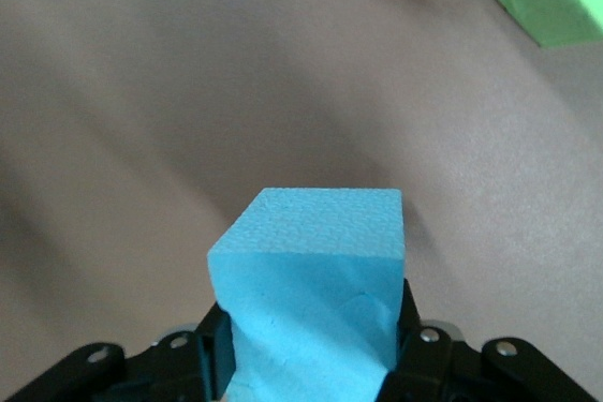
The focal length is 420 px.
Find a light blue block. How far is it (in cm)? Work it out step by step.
Position in the image: (306, 268)
Endpoints: (216, 295), (401, 295)
Span in pixels = 401 − 216 = 185 px
True span ≈ 5.6 cm
Depth = focal length × true span ÷ span in pixels = 420 × 5.6 ÷ 185 = 12.7 cm
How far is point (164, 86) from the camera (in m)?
0.20
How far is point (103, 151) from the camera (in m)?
0.21
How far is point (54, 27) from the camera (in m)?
0.20
